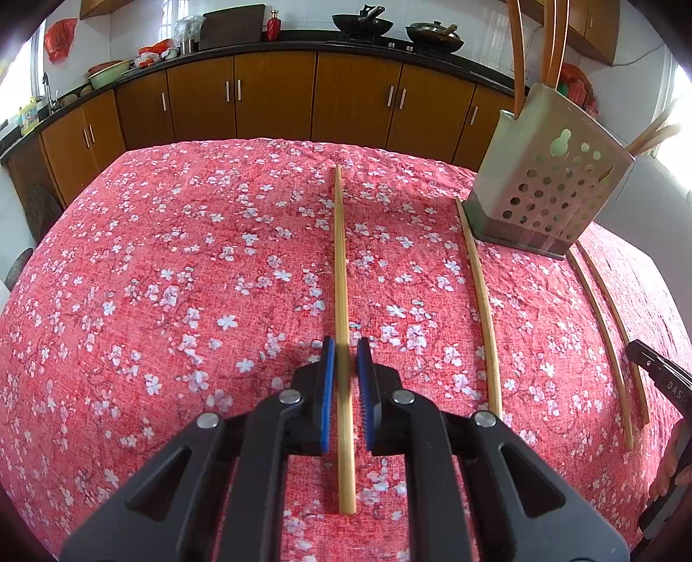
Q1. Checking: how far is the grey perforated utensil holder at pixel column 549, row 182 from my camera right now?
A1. 15.1 cm

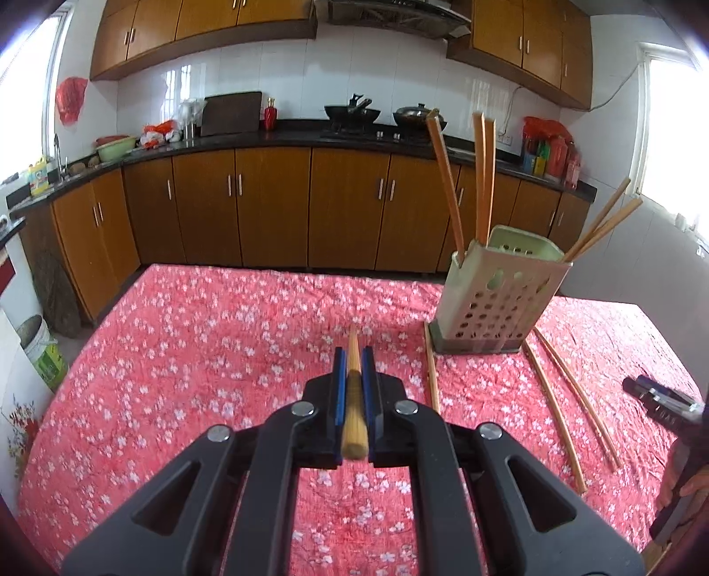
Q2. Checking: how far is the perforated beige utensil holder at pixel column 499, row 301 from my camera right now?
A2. 25.6 cm

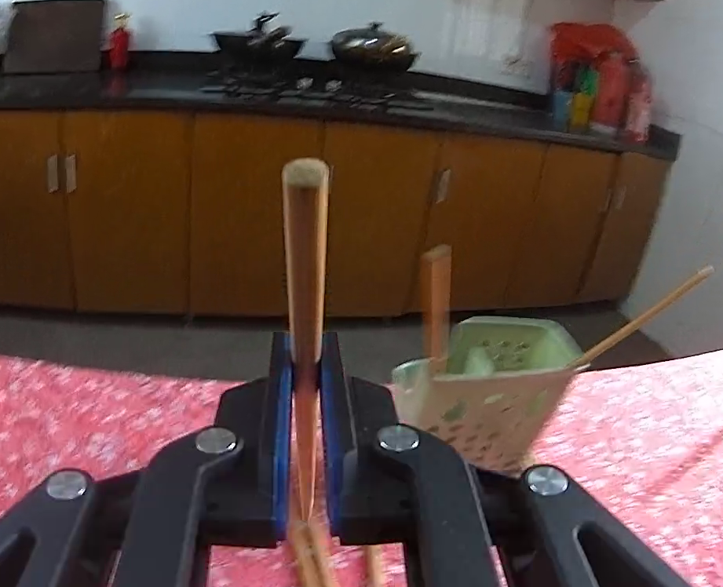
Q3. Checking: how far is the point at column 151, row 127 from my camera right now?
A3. 117.1 cm

